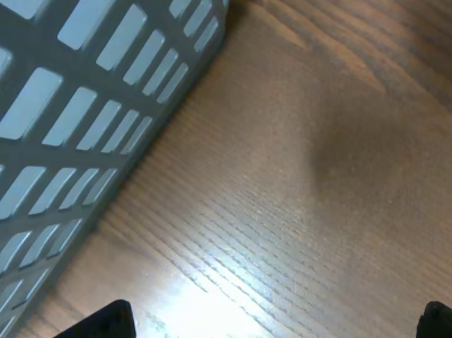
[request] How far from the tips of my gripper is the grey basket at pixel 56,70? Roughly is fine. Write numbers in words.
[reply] Four inches.
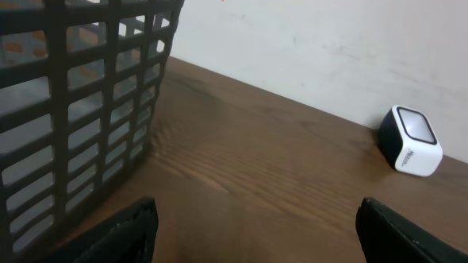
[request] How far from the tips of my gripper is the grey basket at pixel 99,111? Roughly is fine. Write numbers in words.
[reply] Five inches.
